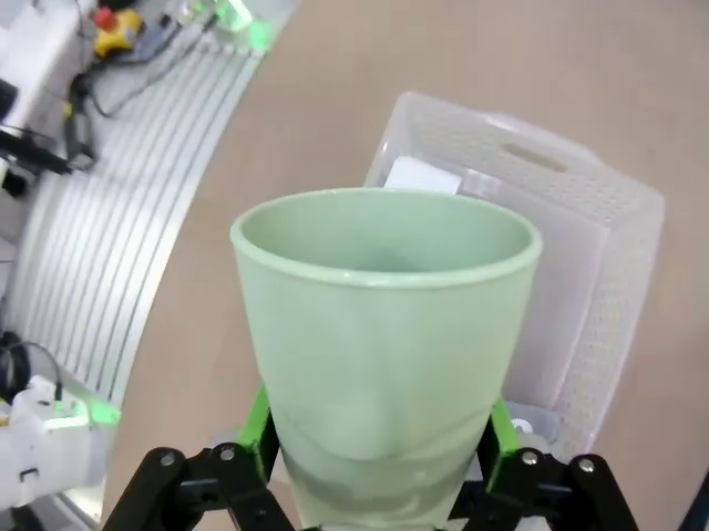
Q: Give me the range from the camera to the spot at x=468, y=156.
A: Around 31.1 cm
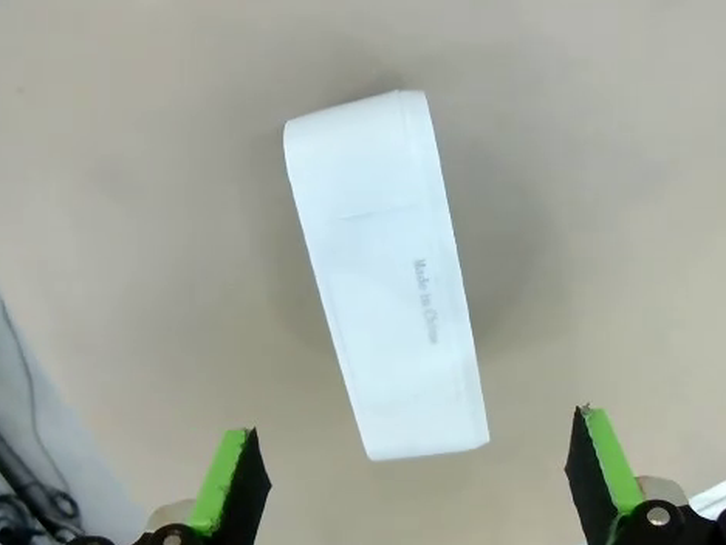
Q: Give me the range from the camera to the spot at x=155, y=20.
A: Around 22.3 cm
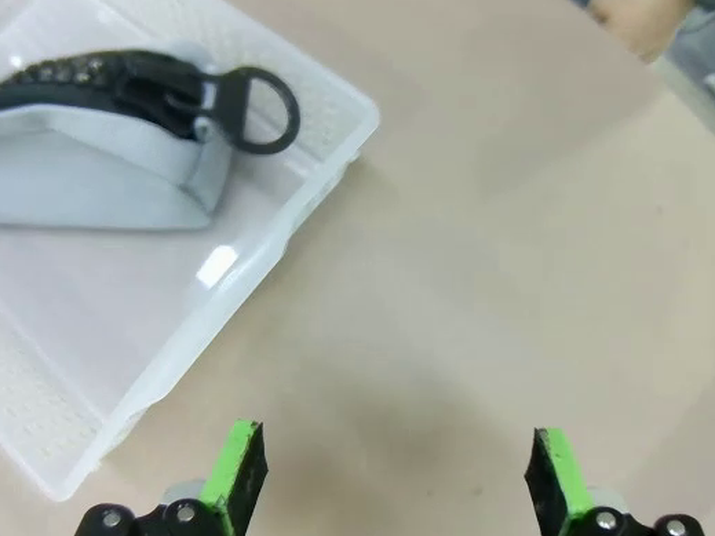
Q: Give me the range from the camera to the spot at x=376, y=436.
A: Around 24.6 cm
